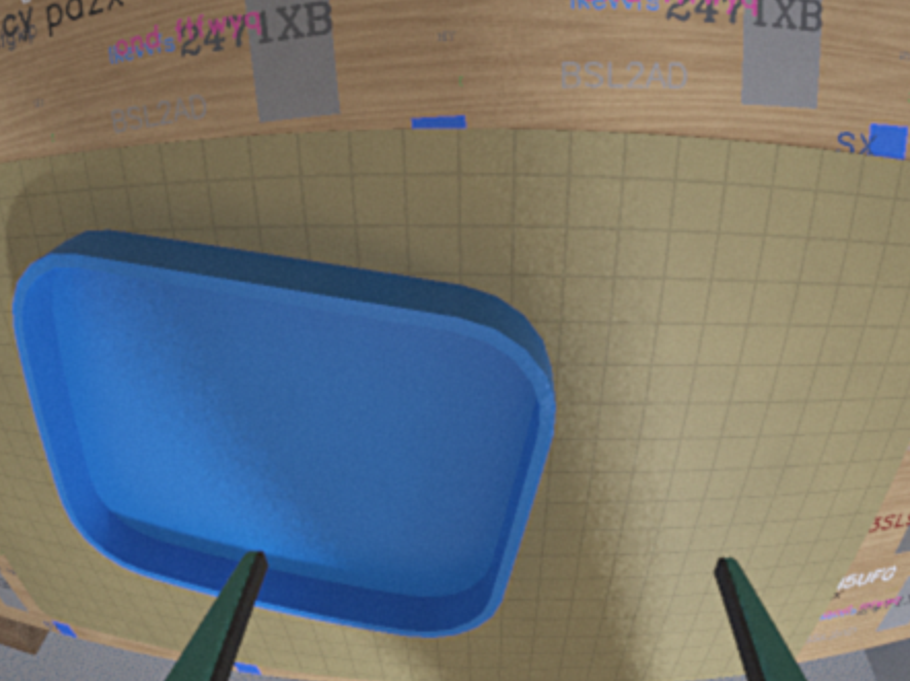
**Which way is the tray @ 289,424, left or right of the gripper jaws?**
left

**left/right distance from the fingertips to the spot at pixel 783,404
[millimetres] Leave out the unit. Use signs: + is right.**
+134

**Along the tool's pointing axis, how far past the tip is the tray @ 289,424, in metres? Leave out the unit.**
0.133

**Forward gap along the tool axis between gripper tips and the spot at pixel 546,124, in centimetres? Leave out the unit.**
13.3

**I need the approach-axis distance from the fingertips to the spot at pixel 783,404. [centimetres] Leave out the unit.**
13.3

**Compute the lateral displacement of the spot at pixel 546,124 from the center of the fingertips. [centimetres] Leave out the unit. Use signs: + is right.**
+1.8

